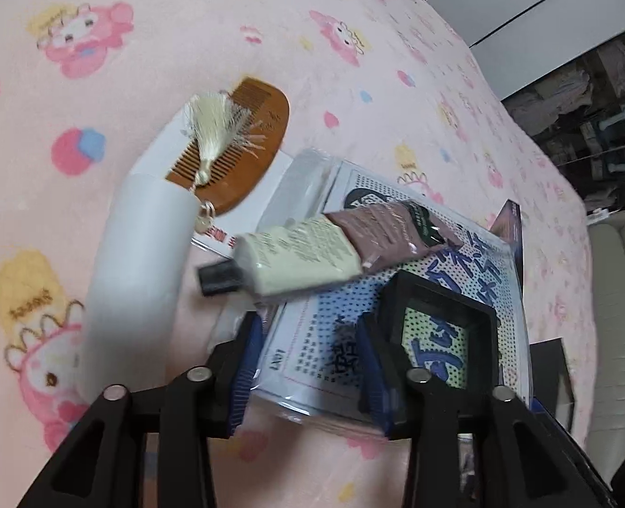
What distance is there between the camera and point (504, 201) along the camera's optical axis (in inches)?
18.23

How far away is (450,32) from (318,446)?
3.708 ft

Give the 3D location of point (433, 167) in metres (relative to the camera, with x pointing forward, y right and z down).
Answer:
(0.313, 0.143, -0.101)

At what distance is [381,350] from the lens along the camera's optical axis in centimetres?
8.8

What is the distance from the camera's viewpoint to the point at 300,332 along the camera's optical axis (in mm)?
119

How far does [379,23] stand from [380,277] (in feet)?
1.48

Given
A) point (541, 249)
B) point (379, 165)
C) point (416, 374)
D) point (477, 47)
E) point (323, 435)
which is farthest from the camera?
point (477, 47)

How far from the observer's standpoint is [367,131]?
0.844ft

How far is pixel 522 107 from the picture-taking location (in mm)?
1315

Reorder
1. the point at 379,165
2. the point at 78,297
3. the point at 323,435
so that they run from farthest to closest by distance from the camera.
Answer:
the point at 379,165
the point at 323,435
the point at 78,297

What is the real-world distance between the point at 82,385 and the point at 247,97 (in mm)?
200

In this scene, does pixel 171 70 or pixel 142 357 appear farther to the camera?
pixel 171 70

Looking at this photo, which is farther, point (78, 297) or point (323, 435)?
point (323, 435)

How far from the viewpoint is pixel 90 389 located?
0.09 metres

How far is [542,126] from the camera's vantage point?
51.63 inches

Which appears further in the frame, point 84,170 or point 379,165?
point 379,165

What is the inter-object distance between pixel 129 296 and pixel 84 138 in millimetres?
94

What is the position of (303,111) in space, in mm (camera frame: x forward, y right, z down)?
(213, -7, -113)

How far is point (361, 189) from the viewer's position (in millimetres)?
174

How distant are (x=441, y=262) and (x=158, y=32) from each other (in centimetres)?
25.4

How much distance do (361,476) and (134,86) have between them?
31.2 cm

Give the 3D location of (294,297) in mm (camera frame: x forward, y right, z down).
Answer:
(120, -7, 18)

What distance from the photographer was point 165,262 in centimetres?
11.0
